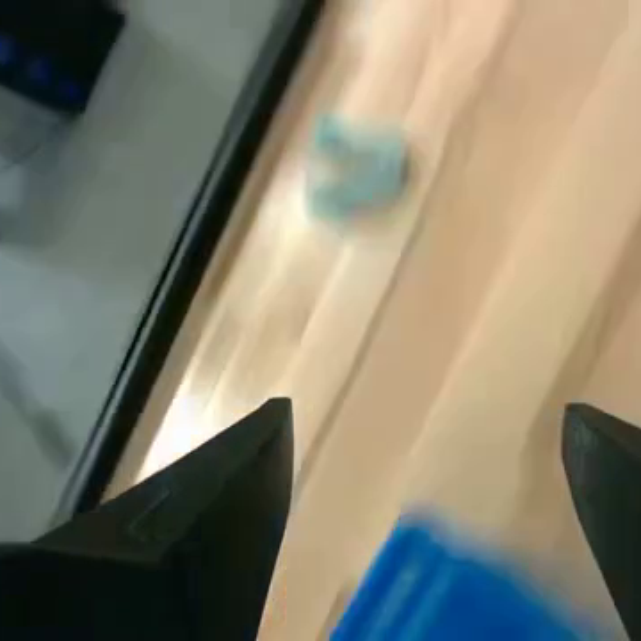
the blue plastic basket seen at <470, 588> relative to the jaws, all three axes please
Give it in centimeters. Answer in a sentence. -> The fingertips will meet the blue plastic basket seen at <470, 588> after a gripper-frame move of 3.1 cm right, 13.9 cm down and 10.2 cm forward.
